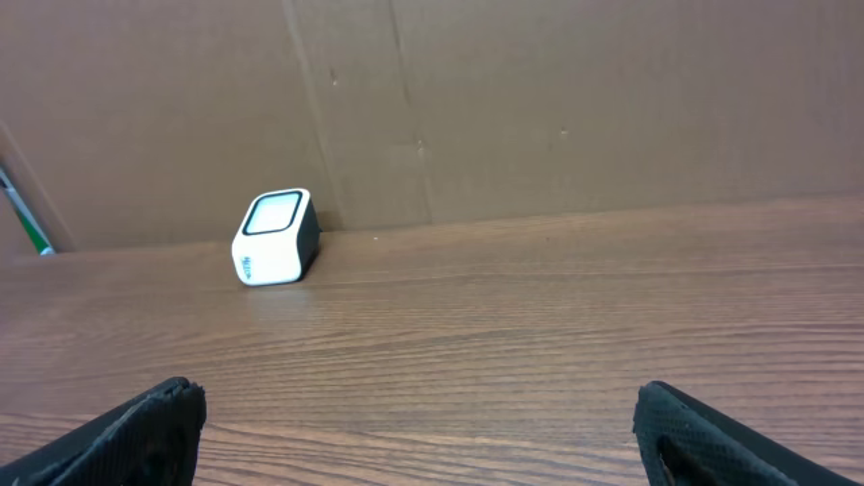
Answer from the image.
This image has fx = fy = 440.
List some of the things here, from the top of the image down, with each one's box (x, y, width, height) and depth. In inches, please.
1. brown cardboard sheet: [0, 0, 864, 250], 27.5 in
2. green and white object: [0, 167, 55, 88], 34.1 in
3. white plastic cube device: [232, 189, 88, 97], 21.6 in

